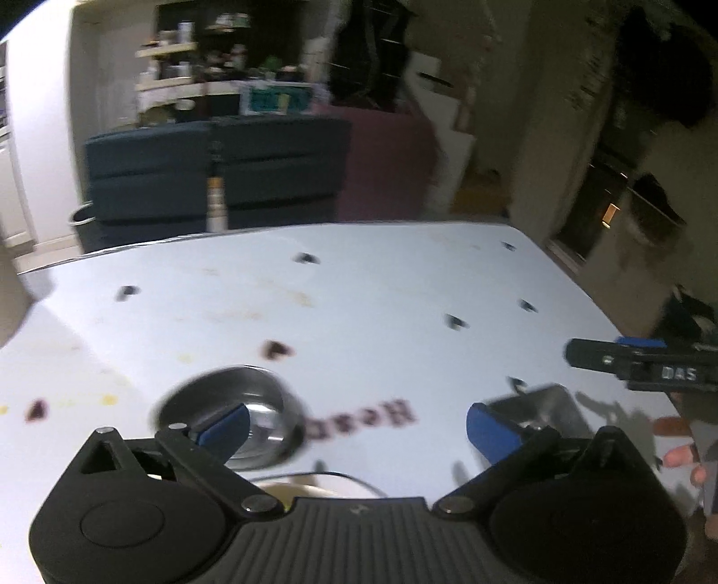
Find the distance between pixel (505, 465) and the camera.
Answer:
Roughly 7.0 cm from the viewpoint.
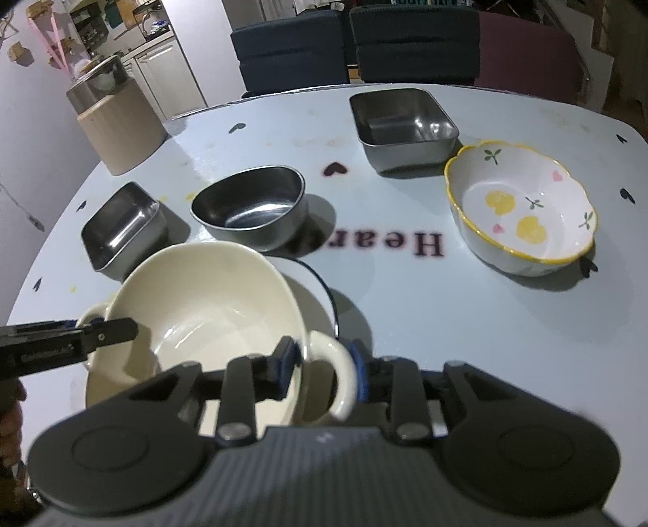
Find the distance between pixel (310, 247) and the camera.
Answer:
Roughly 26.4 cm from the viewpoint.
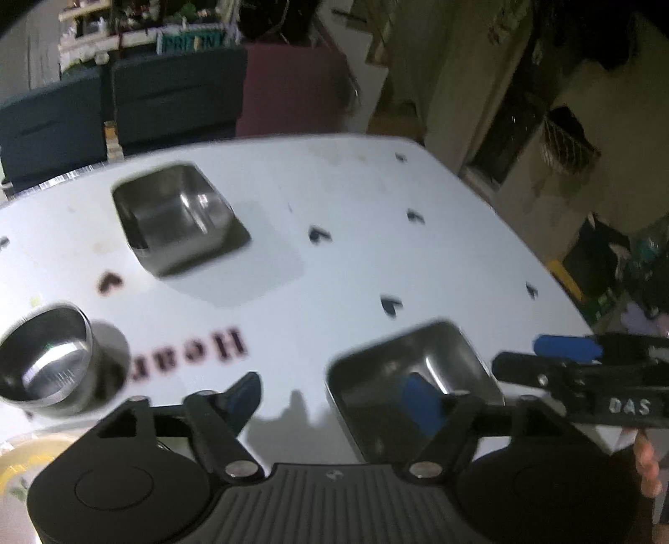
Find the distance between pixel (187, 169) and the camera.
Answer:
Roughly 29.6 cm from the viewpoint.
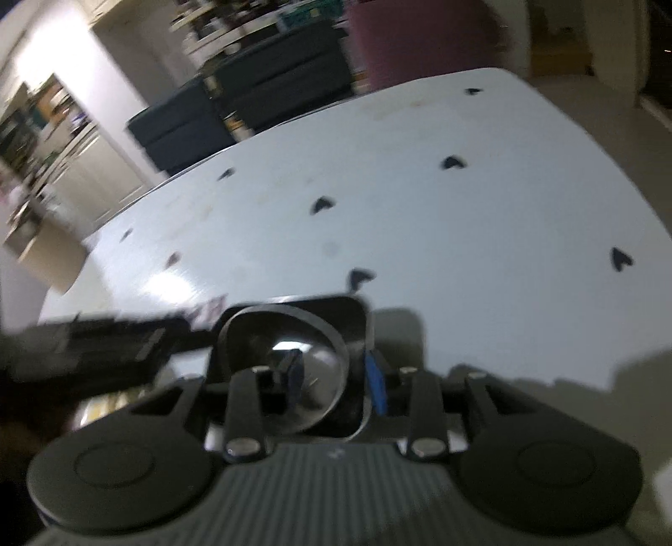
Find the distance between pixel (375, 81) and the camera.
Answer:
Roughly 140.8 cm from the viewpoint.
